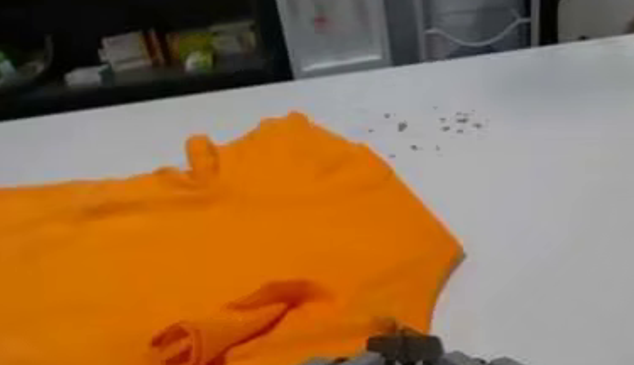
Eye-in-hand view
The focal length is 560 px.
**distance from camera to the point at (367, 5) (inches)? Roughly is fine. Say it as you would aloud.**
sixty-three inches

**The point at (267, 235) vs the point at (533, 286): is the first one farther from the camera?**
yes

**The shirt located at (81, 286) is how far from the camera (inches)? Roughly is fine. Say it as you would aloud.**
sixteen inches

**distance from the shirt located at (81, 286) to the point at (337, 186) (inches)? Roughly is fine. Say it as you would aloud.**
eight inches

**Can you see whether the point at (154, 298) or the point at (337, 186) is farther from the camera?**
the point at (337, 186)

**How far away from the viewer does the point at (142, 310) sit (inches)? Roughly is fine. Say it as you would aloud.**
fifteen inches

